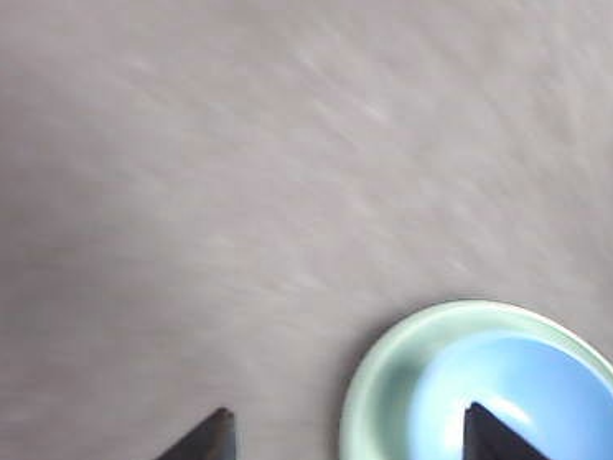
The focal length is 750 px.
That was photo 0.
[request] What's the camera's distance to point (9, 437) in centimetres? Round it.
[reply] 41cm
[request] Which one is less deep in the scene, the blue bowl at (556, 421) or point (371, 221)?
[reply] the blue bowl at (556, 421)
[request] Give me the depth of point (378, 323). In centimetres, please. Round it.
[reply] 48cm
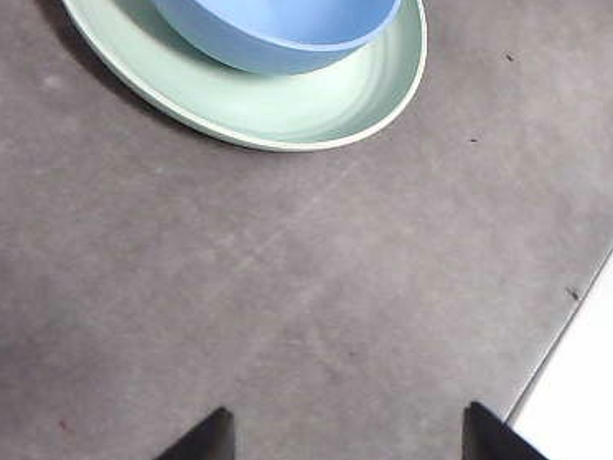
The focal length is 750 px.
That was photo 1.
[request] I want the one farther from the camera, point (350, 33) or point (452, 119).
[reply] point (452, 119)
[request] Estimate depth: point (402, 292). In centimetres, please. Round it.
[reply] 37cm
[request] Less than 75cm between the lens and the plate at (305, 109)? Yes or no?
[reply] yes
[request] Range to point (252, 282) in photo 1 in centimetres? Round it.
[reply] 34cm
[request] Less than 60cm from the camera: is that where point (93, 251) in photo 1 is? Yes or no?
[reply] yes
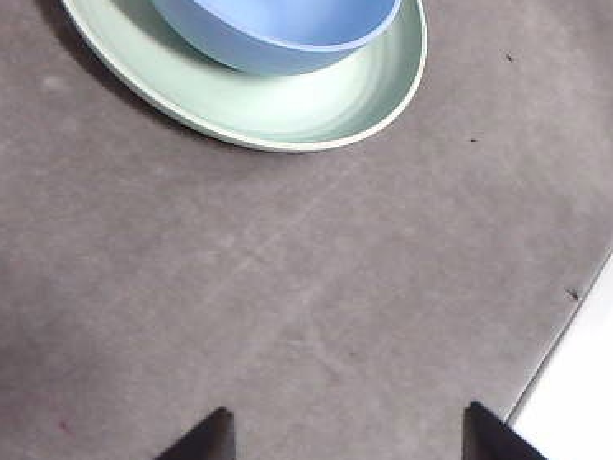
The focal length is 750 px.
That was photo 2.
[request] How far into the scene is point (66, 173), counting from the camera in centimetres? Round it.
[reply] 32cm
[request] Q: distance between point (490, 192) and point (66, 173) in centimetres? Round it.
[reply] 23cm
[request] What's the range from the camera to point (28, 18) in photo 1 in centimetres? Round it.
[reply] 35cm
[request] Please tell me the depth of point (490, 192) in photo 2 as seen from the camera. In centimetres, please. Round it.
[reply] 43cm
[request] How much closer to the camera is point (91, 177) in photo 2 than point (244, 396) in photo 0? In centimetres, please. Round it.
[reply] 12cm
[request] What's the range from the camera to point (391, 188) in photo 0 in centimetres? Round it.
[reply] 54cm
